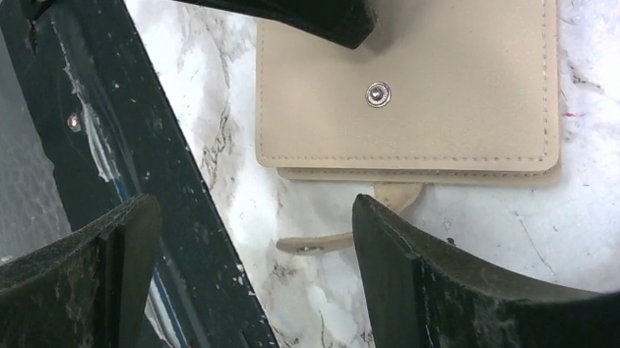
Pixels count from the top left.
Operator: Give me the side offset to the tan card holder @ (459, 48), measured from the fingertips. (Unit: mm)
Robot: Lining my fingers up with the tan card holder takes a sideways move of 64 millimeters to the right.
Operator: Find the distance between the tan card holder and the camera. (Unit: mm)
Robot: The depth of the tan card holder is 132 millimeters.
